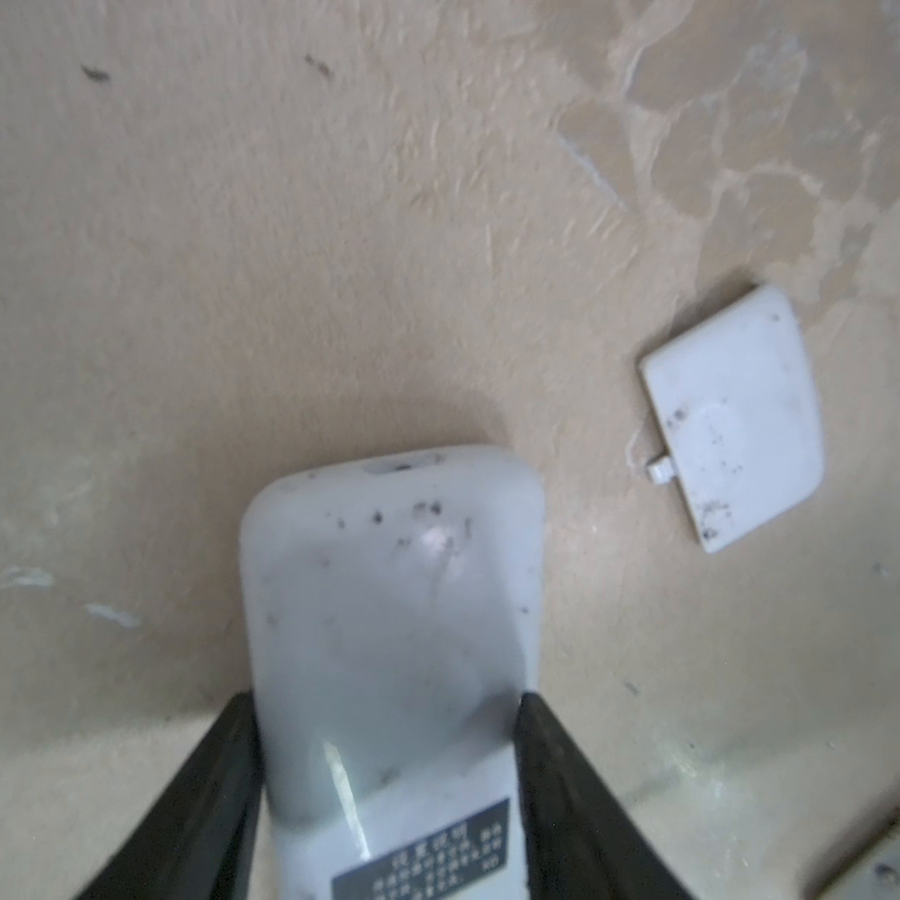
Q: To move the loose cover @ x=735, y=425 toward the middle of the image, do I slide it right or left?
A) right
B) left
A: B
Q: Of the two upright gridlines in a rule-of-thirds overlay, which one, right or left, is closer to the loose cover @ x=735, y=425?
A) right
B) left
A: A
